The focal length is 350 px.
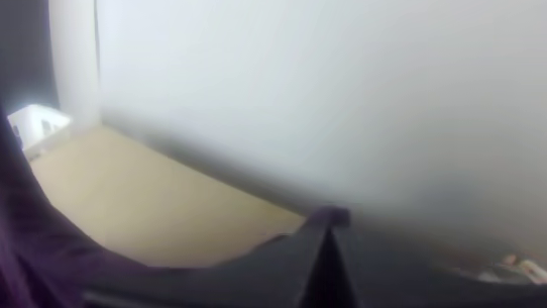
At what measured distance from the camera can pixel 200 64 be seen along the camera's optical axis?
2.954 ft

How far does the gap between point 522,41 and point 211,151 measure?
832 mm

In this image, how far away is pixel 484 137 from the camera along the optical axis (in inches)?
22.22

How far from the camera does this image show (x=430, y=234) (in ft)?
2.34

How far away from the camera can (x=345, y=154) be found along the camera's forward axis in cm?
75.3

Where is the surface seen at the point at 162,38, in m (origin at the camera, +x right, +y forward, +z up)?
(-0.336, 0.953, 0.332)

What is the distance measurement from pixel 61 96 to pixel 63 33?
1.242ft

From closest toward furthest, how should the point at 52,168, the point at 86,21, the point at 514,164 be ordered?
the point at 514,164
the point at 52,168
the point at 86,21

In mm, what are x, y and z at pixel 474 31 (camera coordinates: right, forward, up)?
(344, 503, 215)

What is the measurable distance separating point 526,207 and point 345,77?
1.537 feet

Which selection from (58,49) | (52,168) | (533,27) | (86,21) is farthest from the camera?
(58,49)

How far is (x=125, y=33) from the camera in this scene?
1.06 metres

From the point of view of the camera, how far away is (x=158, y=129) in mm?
1120

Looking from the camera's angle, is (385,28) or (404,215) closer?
(385,28)

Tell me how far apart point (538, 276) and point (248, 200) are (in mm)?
514

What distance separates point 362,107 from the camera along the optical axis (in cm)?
68.7

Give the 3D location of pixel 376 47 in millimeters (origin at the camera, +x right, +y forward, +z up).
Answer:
(194, 620, 204)

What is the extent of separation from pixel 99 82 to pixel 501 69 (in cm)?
137.1

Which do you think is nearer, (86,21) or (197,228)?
(197,228)

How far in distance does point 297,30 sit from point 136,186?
467 mm

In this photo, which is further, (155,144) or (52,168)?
(155,144)

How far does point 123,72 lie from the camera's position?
113.9 centimetres

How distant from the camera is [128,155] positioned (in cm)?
78.6
